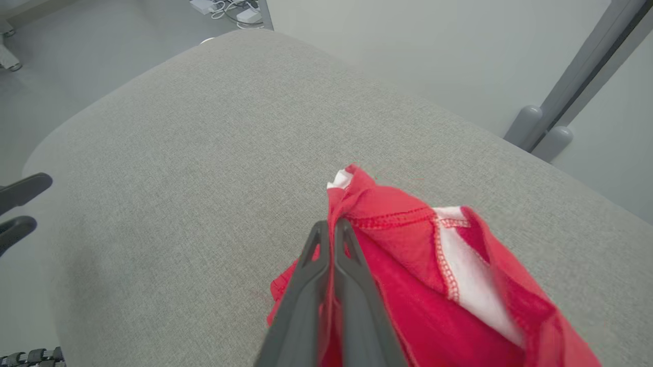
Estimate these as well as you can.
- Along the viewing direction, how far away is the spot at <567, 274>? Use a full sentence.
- The depth at the spot at <567, 274> is 0.202 m.
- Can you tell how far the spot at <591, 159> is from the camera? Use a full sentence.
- The photo places the spot at <591, 159> at a depth of 0.454 m.
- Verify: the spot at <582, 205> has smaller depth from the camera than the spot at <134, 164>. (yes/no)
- Yes.
